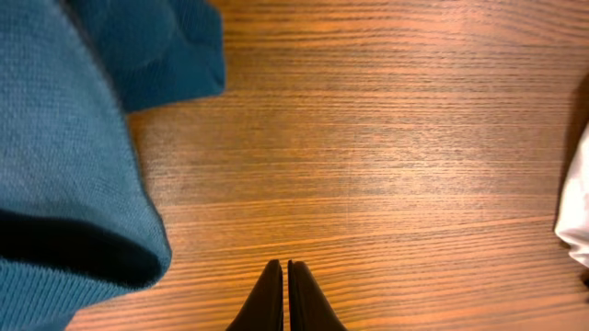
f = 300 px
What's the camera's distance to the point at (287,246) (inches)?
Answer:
7.6 inches
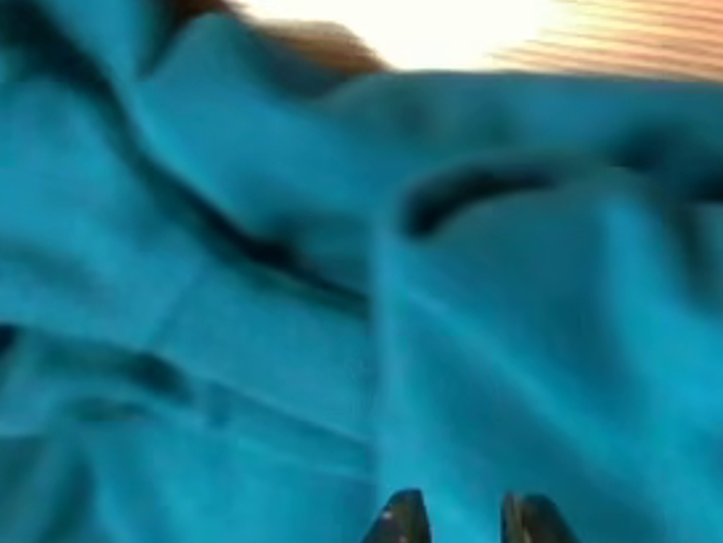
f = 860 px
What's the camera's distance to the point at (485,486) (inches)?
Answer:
6.9 inches
